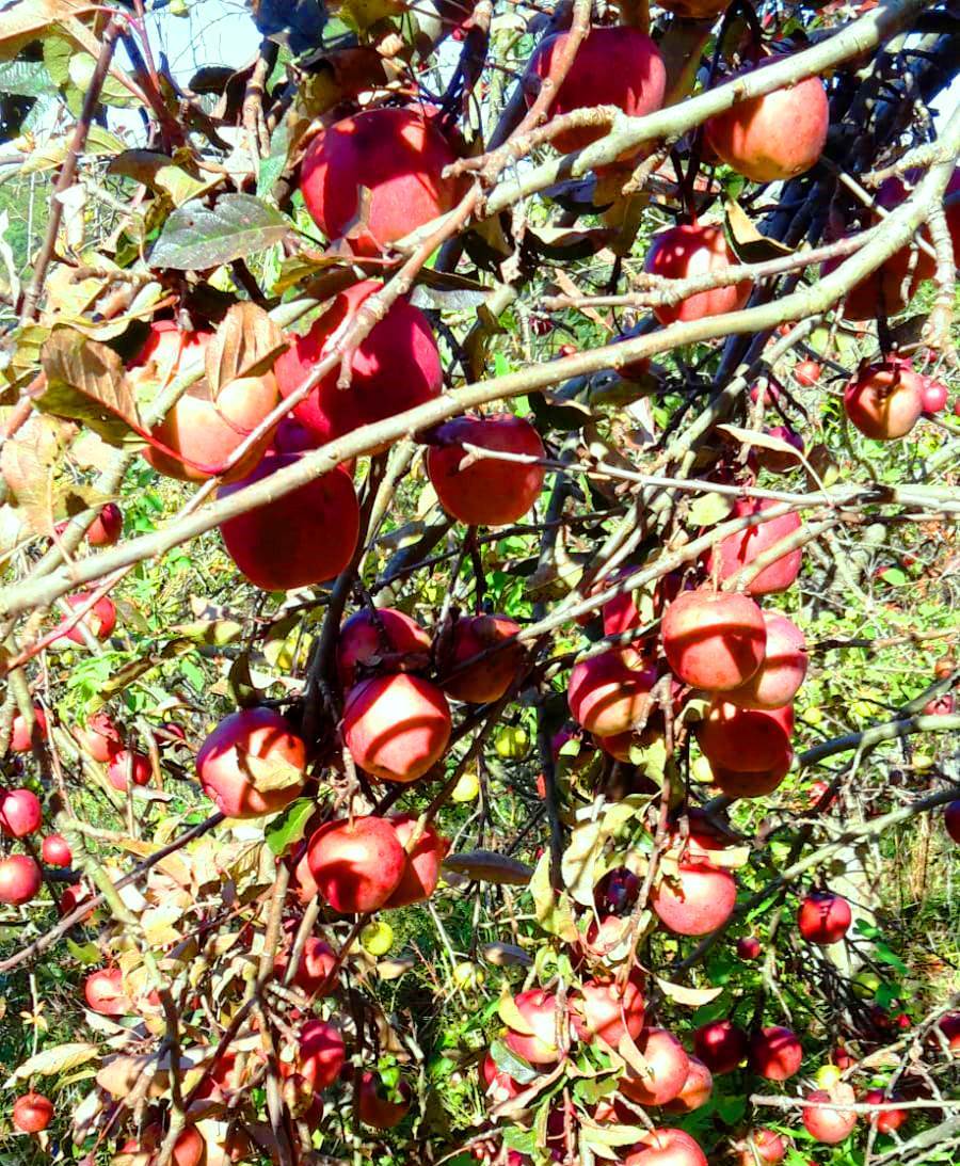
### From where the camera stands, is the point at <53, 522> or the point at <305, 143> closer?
The point at <53, 522>.

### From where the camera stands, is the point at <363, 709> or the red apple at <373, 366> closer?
The red apple at <373, 366>.

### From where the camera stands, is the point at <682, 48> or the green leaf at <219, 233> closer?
The green leaf at <219, 233>.

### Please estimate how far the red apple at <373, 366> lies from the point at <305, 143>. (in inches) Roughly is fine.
Approximately 5 inches.

